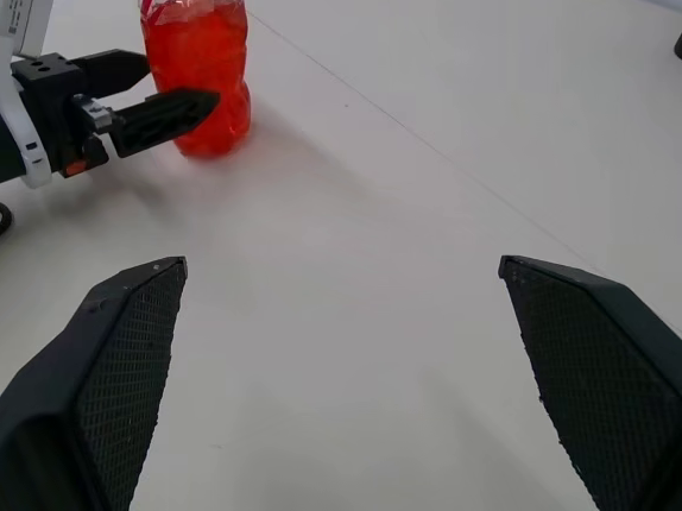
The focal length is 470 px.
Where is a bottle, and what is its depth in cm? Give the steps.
Position in the image: (196, 73)
Opposite edges: (145, 51), (246, 48)
Apparent span = √((246 - 145)² + (51 - 48)²) = 101 px
Real span ≈ 6.3 cm
Depth = focal length · real span / apparent span = 470 · 6.3 / 101 = 29.3 cm
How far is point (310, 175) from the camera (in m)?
0.335
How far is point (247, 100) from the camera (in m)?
0.338
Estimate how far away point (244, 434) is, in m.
0.206
